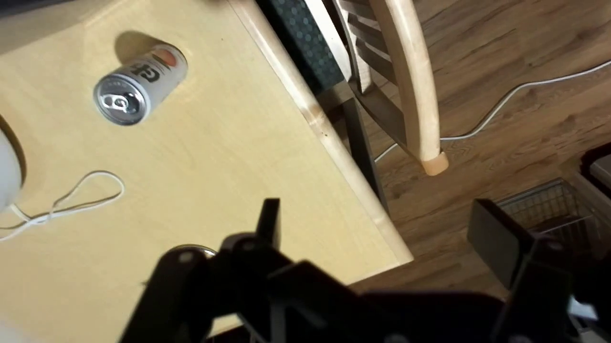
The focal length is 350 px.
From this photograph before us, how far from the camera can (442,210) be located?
64.60 inches

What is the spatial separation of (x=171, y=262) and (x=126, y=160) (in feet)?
1.781

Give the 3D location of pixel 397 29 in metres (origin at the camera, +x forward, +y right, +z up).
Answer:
(0.372, 0.095, 0.152)

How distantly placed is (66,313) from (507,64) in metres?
1.535

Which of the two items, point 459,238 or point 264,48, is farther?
point 459,238

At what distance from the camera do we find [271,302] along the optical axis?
0.315 feet

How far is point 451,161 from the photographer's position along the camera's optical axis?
149.3cm

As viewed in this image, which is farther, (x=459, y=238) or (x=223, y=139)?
(x=459, y=238)

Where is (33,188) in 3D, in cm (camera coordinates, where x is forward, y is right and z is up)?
(61.2, -47.9, -2.8)

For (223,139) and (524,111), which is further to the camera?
(524,111)

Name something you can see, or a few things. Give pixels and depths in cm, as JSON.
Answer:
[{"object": "floor", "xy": [477, 95], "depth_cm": 134.0}]

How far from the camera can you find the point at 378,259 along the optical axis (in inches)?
27.33

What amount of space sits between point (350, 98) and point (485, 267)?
1.207 meters

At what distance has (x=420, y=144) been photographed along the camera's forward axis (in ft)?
1.475

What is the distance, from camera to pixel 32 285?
750mm

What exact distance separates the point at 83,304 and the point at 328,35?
2.667 ft

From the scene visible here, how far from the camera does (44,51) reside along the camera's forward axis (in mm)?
488

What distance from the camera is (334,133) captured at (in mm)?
557
